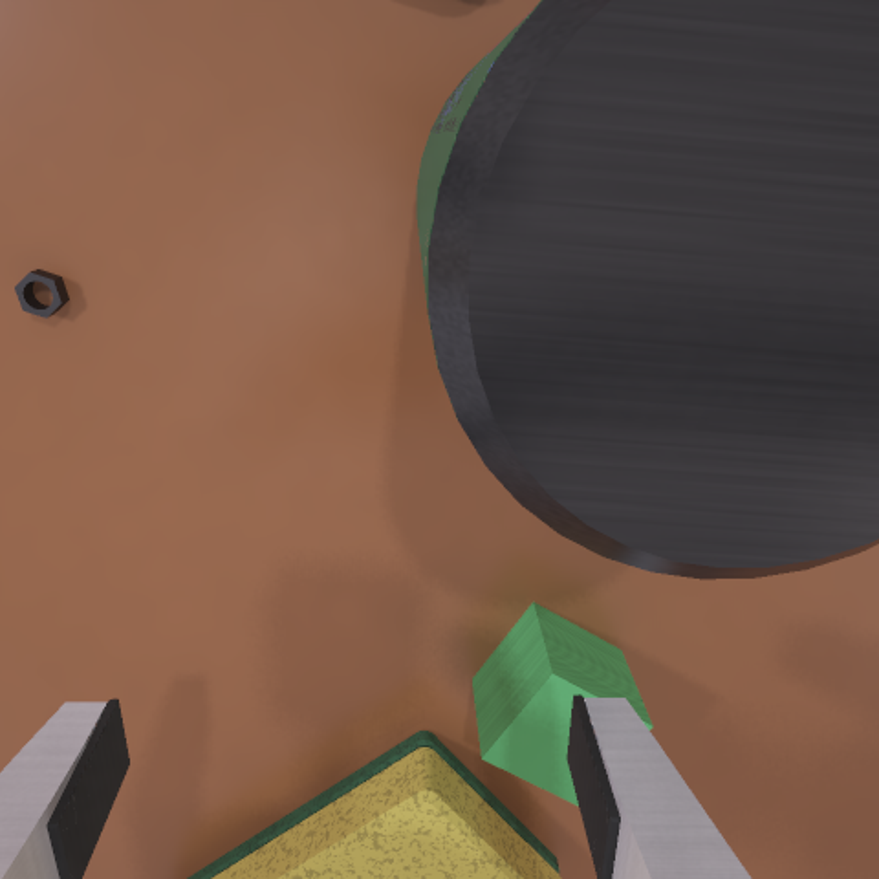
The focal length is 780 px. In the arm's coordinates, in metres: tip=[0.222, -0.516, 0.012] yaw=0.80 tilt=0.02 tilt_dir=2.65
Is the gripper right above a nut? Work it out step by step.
Nut: at (30, 299)
Spot straight below the gripper: (368, 527)
Gap right in the image ≈ -0.079 m
Gap up in the image ≈ 0.063 m
Image right, in the arm's axes = (cos(yaw), sin(yaw)) = (cos(0.80), sin(0.80)) = (0.697, 0.717)
Image up, in the arm's axes = (-sin(yaw), cos(yaw)) = (-0.717, 0.697)
Move = gap right × image right + gap up × image up = -0.079 × (0.697, 0.717) + 0.063 × (-0.717, 0.697) = (-0.100, -0.013) m
New position = tip + move = (0.222, -0.516) + (-0.100, -0.013) = (0.122, -0.529) m
Distance to move = √((-0.100)² + (-0.013)²) = 0.101 m
Lined up (within 0.02 m)? 0.101 ≥ 0.02, so no
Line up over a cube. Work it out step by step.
Cube: at (541, 696)
Spot straight below the gripper: (368, 527)
Gap right in the image ≈ 0.044 m
Gap up in the image ≈ -0.031 m
Image right, in the arm's axes = (cos(yaw), sin(yaw)) = (cos(0.80), sin(0.80)) = (0.697, 0.717)
Image up, in the arm's axes = (-sin(yaw), cos(yaw)) = (-0.717, 0.697)
Move = gap right × image right + gap up × image up = 0.044 × (0.697, 0.717) + (-0.031) × (-0.717, 0.697) = (0.053, 0.010) m
New position = tip + move = (0.222, -0.516) + (0.053, 0.010) = (0.275, -0.506) m
Distance to move = √(0.053² + 0.010²) = 0.054 m
Lined up to begin with (within 0.02 m)? 0.054 ≥ 0.02, so no
